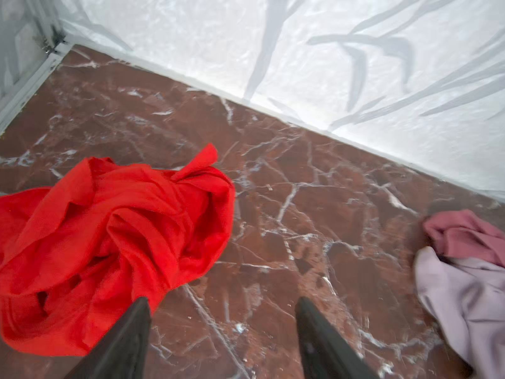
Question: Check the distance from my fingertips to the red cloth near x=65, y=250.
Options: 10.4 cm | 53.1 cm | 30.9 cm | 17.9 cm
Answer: 17.9 cm

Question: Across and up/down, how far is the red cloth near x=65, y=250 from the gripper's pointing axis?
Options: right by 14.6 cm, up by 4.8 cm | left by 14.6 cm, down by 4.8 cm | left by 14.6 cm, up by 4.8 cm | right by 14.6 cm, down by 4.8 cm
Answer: left by 14.6 cm, down by 4.8 cm

